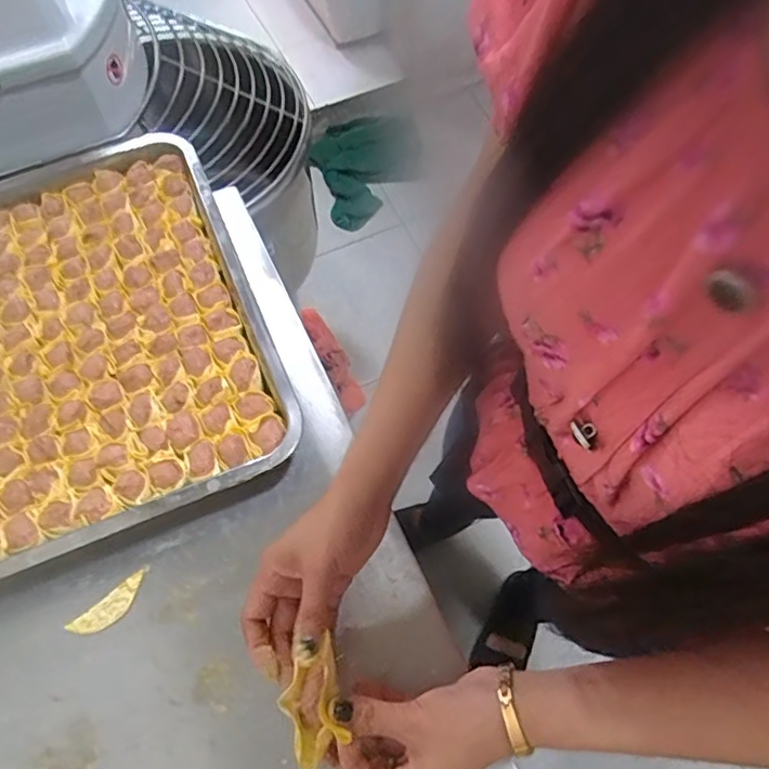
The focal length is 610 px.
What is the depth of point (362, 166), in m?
1.710
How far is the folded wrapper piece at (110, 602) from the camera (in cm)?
47.8
